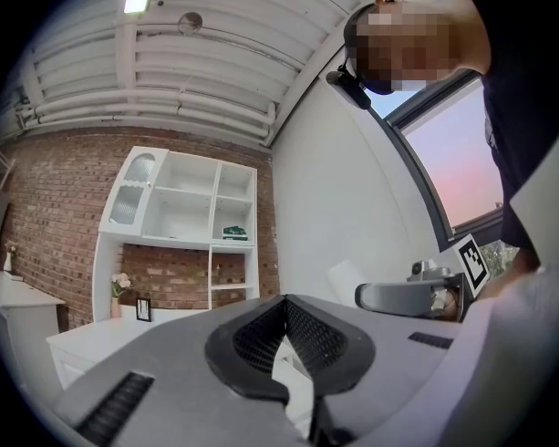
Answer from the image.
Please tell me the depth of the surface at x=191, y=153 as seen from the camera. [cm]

121.6 cm

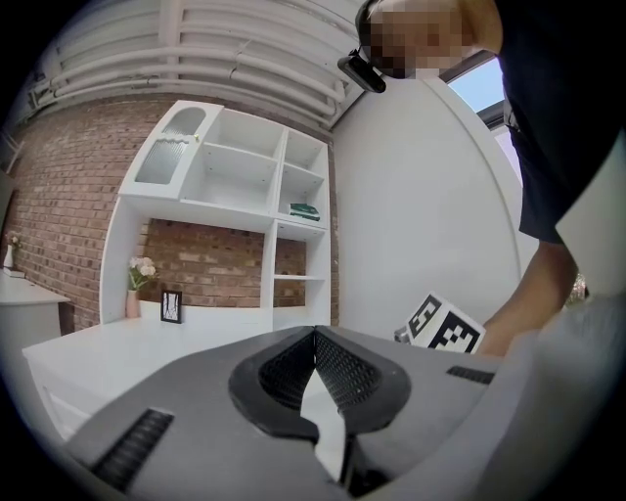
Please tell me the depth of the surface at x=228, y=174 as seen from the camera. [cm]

74.9 cm

